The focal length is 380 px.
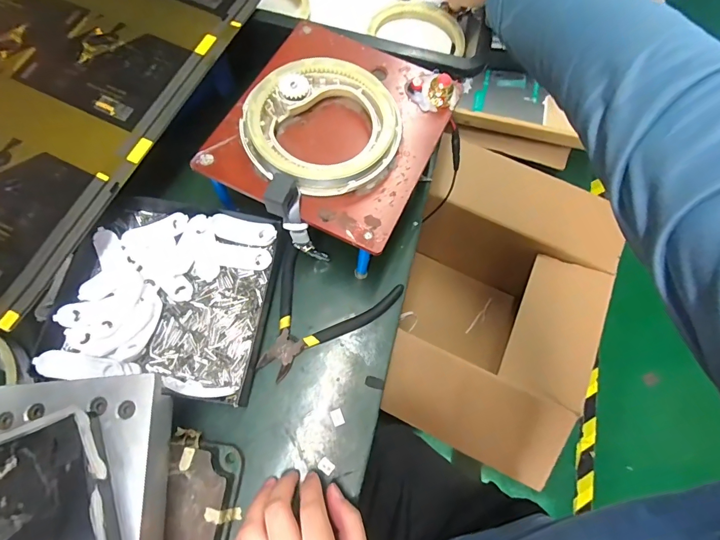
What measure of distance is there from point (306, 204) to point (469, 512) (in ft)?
1.50

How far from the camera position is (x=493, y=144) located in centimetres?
110.5

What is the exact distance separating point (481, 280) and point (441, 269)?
0.13 m

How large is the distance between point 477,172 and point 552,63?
0.65m

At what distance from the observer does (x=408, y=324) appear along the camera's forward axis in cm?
117.9

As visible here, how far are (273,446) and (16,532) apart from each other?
0.561 feet

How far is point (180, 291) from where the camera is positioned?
0.36 meters

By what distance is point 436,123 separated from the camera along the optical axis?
1.157 ft

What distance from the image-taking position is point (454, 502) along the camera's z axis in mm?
508

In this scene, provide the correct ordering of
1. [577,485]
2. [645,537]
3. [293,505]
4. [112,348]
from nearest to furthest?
[645,537], [293,505], [112,348], [577,485]

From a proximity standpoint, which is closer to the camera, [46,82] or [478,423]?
[46,82]

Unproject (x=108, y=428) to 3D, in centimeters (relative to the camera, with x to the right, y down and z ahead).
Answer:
(-16.6, 10.5, 25.1)

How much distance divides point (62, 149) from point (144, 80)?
9.9 cm

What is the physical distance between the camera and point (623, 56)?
0.26 metres

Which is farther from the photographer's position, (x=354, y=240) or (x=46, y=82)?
(x=46, y=82)

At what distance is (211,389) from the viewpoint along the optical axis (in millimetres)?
338

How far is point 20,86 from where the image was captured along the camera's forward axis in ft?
1.19

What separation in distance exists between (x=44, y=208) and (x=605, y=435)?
1.39m

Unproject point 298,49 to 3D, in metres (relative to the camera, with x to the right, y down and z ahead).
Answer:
(-0.061, -0.219, 0.379)

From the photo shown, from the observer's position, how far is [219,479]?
295 millimetres

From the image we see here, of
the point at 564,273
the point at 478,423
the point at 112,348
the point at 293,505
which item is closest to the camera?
the point at 293,505

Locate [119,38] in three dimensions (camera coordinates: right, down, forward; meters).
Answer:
(-0.243, -0.234, 0.385)

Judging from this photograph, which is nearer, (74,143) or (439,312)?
(74,143)
